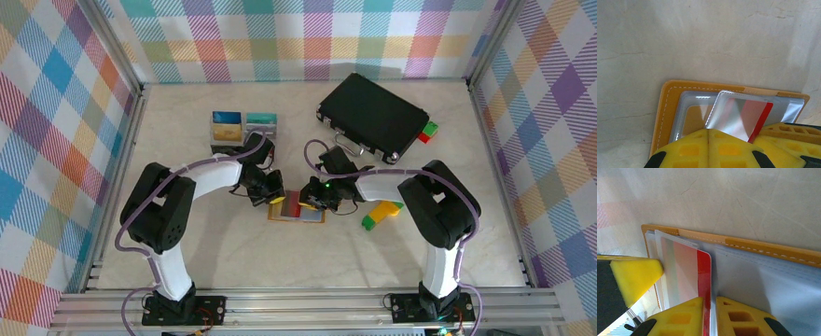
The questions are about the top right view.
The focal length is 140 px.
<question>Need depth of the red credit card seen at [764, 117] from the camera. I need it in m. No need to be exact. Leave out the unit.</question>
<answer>0.12</answer>
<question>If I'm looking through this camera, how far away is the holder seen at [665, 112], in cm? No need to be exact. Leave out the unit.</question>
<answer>8</answer>
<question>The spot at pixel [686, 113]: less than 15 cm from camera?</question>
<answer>Yes.</answer>
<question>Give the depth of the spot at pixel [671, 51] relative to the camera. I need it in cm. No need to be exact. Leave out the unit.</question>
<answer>7</answer>
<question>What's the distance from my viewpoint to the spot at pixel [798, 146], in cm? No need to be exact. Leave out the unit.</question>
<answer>10</answer>
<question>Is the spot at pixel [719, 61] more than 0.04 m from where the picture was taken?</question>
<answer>Yes.</answer>
